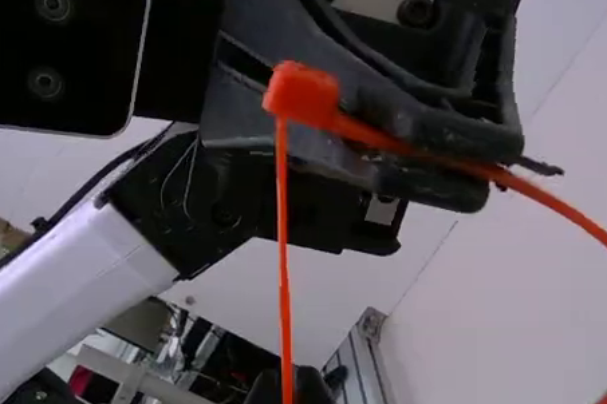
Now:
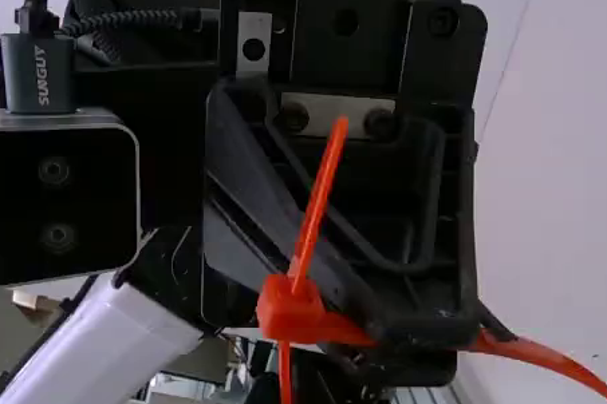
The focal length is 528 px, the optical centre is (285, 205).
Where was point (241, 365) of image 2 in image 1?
[174, 339]
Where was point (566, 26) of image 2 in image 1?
[599, 103]
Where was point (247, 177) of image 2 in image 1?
moved
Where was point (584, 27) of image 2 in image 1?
out of view
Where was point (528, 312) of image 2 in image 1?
[489, 368]
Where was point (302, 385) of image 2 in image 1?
on the gripper
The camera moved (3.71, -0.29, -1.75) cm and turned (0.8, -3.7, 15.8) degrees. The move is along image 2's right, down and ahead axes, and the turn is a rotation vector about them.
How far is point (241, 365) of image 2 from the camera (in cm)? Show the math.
In image 1: (174, 339)
Lens distortion: small
With the camera's turn undone = (174, 339) rotated by (-0.8, 3.7, -15.8) degrees = (250, 366)
Parallax in x = 250 − 241 = 9 px, too small to triangulate
Estimated depth ≈ 204.1 cm
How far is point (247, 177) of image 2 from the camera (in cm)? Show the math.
In image 1: it moved, so can't triangulate
Estimated depth ≈ 11.3 cm
